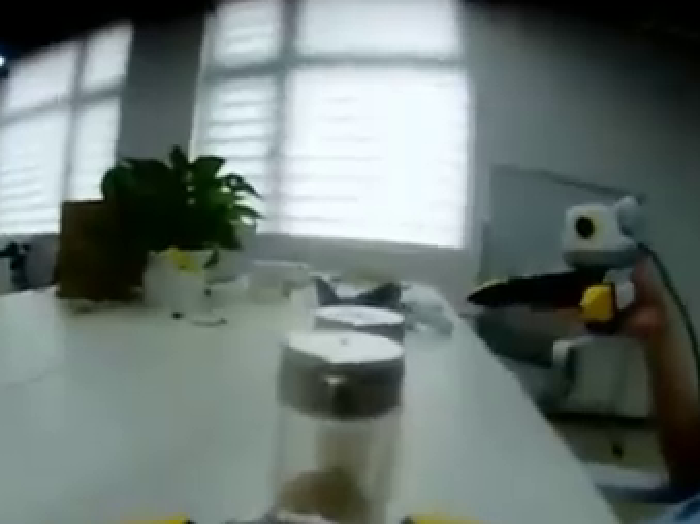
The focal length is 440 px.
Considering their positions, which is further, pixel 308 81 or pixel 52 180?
pixel 52 180

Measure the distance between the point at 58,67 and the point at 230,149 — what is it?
80.68 inches

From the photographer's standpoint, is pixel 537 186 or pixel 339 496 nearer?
pixel 339 496

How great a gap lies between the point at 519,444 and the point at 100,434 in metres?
0.38

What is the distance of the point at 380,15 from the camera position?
2502mm

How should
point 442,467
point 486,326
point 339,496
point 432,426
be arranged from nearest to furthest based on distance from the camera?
point 339,496 → point 442,467 → point 432,426 → point 486,326

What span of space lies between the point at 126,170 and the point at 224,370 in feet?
2.04

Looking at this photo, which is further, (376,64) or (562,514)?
(376,64)

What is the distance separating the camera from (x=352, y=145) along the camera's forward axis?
2.55m

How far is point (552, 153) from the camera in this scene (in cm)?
236.5

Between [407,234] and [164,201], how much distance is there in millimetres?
1785

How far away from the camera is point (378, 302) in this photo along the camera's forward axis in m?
0.89

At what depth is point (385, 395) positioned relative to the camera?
170mm

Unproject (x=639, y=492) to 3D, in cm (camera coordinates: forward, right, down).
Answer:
(38.0, 36.3, 25.3)

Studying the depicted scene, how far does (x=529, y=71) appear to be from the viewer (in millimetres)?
2377

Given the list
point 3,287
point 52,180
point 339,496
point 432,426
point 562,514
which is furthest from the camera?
point 52,180

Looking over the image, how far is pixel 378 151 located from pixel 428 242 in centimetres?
61.0

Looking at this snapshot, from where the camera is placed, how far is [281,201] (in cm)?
262.0

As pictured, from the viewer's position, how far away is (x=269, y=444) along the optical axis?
325 millimetres

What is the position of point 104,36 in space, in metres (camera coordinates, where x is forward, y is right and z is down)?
(2.833, -1.939, -2.003)

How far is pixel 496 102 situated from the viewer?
2.42 metres

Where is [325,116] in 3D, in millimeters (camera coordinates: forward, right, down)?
(2567, -134, -905)

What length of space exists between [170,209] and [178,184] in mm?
62
